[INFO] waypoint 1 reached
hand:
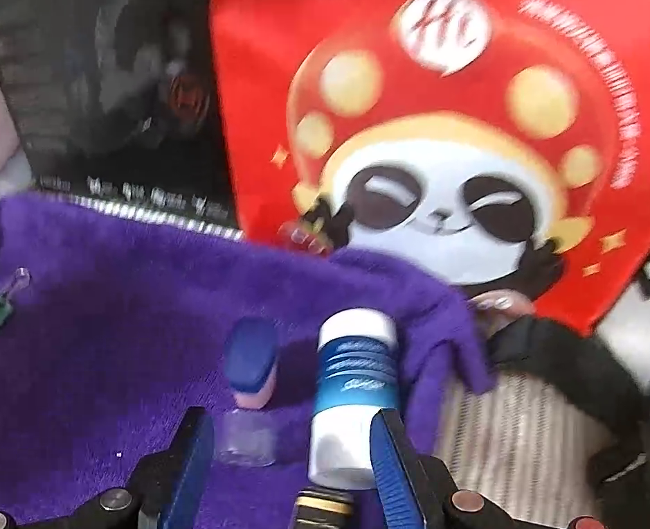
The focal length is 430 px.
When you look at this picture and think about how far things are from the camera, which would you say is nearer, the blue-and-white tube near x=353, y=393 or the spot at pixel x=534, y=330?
The blue-and-white tube near x=353, y=393, it seems.
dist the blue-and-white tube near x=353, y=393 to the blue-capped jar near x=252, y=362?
Just about 45mm.
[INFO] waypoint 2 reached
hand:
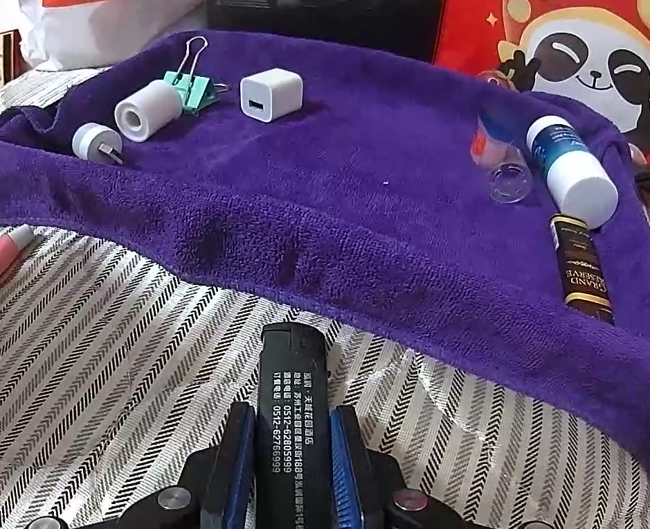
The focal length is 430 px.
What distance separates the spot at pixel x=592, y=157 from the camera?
Maybe 197mm.
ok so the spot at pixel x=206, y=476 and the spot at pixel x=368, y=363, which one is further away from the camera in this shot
The spot at pixel x=368, y=363 is the more distant one.
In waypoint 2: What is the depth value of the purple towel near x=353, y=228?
Close to 128mm.
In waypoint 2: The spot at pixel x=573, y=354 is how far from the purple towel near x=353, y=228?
roughly 80mm
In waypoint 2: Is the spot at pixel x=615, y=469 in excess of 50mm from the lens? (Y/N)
Y
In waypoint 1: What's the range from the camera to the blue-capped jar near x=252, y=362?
Around 176mm.
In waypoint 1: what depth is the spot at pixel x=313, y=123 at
It's about 189mm away.
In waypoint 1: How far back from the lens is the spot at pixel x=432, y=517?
About 66mm from the camera.
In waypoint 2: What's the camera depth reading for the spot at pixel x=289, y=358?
I'd say 127mm.
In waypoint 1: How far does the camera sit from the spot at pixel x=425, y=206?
The camera is 196mm from the spot at pixel x=425, y=206.
